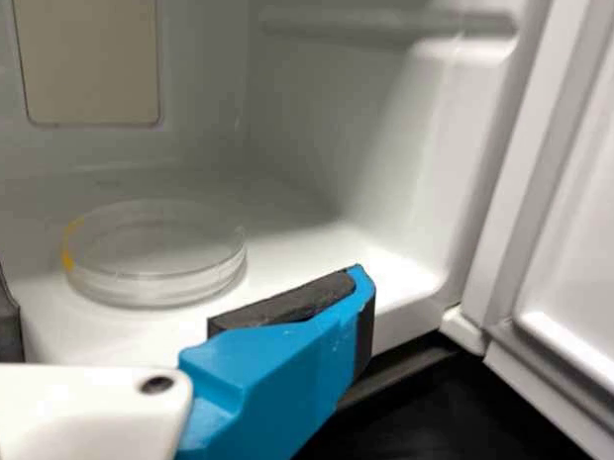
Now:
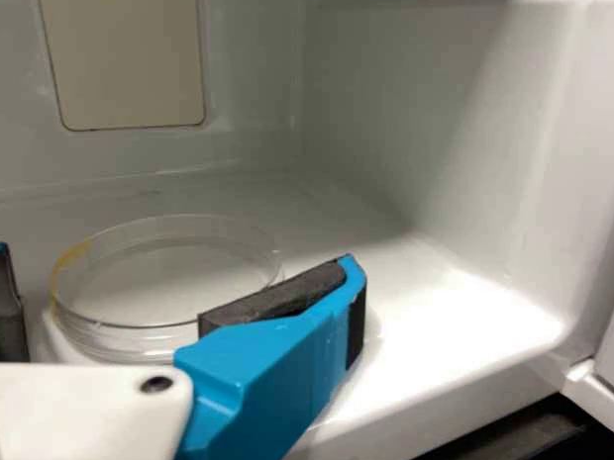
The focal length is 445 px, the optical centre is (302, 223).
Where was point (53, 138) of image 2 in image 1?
[20, 130]
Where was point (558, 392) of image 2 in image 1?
[436, 329]
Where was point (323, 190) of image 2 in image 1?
[265, 184]
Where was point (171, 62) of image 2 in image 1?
[132, 68]
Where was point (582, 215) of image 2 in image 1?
[450, 203]
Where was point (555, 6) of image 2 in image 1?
[436, 62]
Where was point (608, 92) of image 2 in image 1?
[465, 123]
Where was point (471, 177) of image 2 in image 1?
[381, 176]
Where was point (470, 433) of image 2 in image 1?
[378, 358]
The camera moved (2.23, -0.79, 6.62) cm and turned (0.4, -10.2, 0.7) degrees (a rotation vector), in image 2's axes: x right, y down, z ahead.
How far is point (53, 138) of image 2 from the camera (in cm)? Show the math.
Same point in image 1: (20, 130)
Lens distortion: small
Corrected for the turn = (20, 130) rotated by (-0.4, 10.2, -0.7) degrees = (120, 144)
Shift in x = 120 − 53 = 67 px
Pixels from centre = 120 − 302 = -182 px
Depth = (focal length × move right − pixels from centre × move ahead) ÷ shift = (445 × 2.23 − (-182) × 6.62) ÷ 67 = (992.35 − (-1204.84)) ÷ 67 = 2197.19 ÷ 67 = 32.8 cm
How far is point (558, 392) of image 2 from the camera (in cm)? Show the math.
Same point in image 1: (436, 329)
Lens distortion: small
Corrected for the turn = (436, 329) rotated by (-0.4, 10.2, -0.7) degrees = (530, 338)
Shift in y = 338 − 392 = -54 px
Pixels from centre = 338 − 223 = 115 px
Depth = (focal length × move down − pixels from centre × move ahead) ÷ shift = (445 × (-0.79) − 115 × 6.62) ÷ (-54) = (-351.55 − 761.3) ÷ (-54) = -1112.85 ÷ (-54) = 20.6 cm
